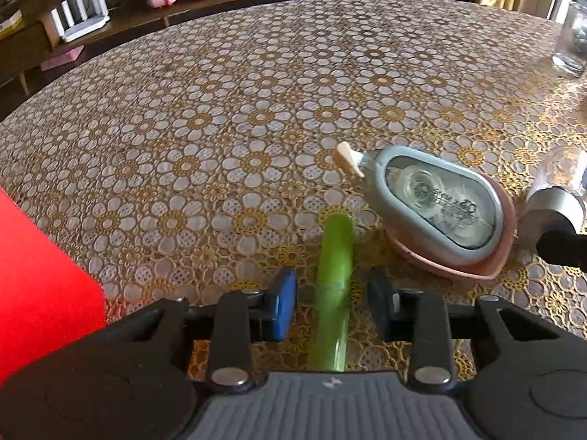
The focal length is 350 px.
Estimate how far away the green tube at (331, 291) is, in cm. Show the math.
Actual size ≈ 1.7 cm
Edges: (314, 290), (351, 293)
Size in the image = √((351 - 314)² + (293 - 290)²) = 37 px
Distance from the camera = focal length × actual size / size in the image = 350 × 1.7 / 37 = 16.1 cm
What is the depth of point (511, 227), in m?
0.166
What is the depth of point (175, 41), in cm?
33.3
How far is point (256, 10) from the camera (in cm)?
37.6
